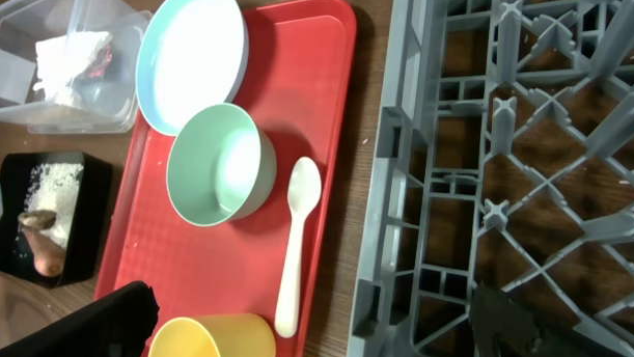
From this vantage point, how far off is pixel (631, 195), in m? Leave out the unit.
0.209
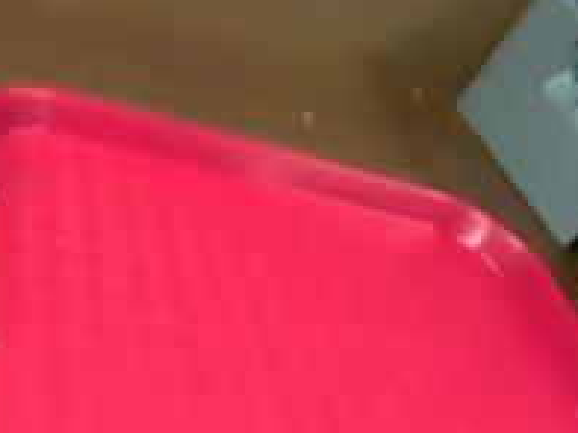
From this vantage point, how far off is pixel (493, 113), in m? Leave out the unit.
0.648
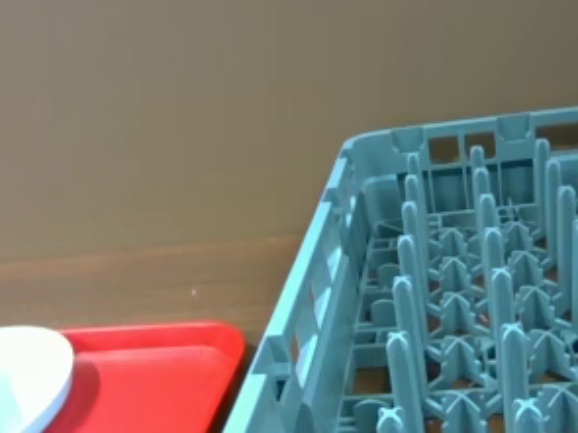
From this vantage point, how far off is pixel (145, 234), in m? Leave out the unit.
0.680
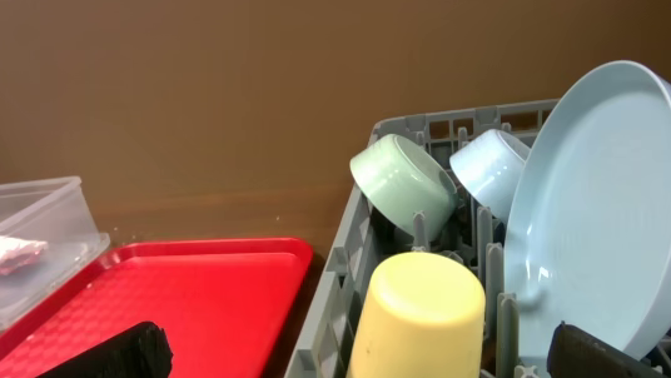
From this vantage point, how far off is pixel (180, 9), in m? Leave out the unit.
0.572
